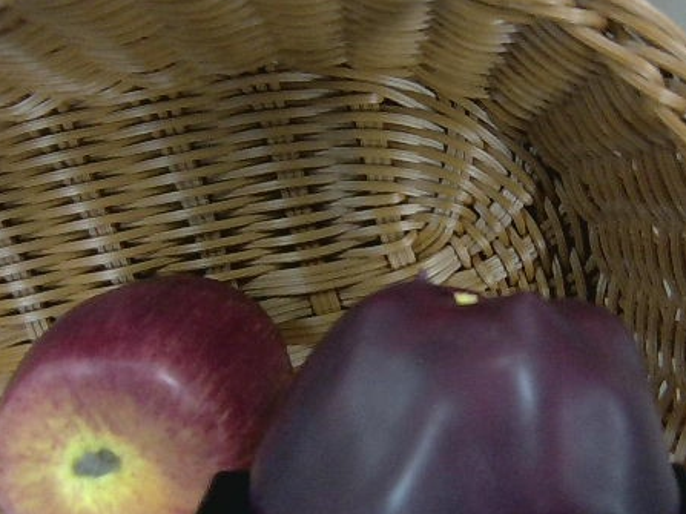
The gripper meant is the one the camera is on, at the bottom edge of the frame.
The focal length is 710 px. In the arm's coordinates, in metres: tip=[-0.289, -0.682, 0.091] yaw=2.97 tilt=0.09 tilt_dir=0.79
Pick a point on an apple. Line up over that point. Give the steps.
Apple: at (149, 390)
Spot straight below the gripper: (441, 367)
Offset right in the picture: about -0.069 m
Offset up in the picture: about 0.021 m, after correcting for the viewing angle (in raw pixels, the point is below the landing spot)
Picture right, in the arm's axes = (cos(yaw), sin(yaw)) = (cos(2.97), sin(2.97)) = (-0.985, 0.171)
Picture up, in the arm's axes = (-sin(yaw), cos(yaw)) = (-0.171, -0.985)
Move = offset right * picture right + offset up * picture up = -0.069 * (-0.985, 0.171) + 0.021 * (-0.171, -0.985) = (0.064, -0.032) m
New position = tip + move = (-0.289, -0.682) + (0.064, -0.032) = (-0.225, -0.714) m
Distance to move = sqrt(0.064^2 + (-0.032)^2) = 0.072 m
Lined up before moving (within 0.02 m)? 0.072 >= 0.02, so no
